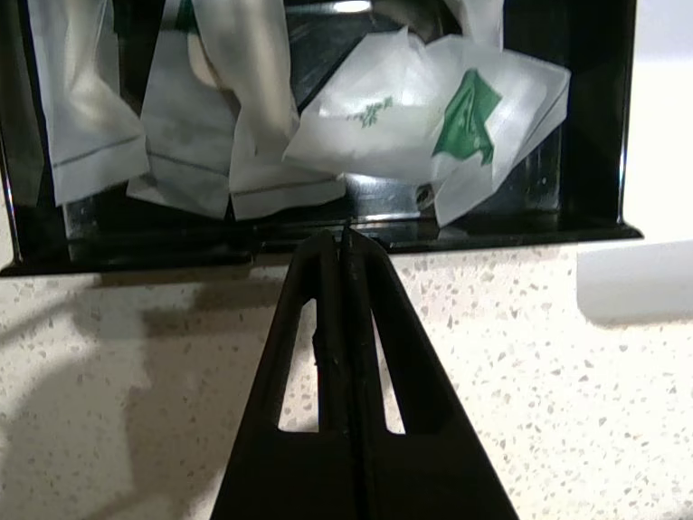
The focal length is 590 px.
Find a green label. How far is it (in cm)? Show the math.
Position in the image: (463, 139)
Opposite edges: (462, 159), (480, 77)
Apparent size = sqrt((480 - 462)**2 + (159 - 77)**2) = 84 px
Actual size ~ 2.7 cm
Distance = focal length * actual size / apparent size = 590 * 2.7 / 84 = 19.0 cm
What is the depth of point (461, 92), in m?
0.191
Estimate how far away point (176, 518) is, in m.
0.278
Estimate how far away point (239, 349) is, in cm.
26.0
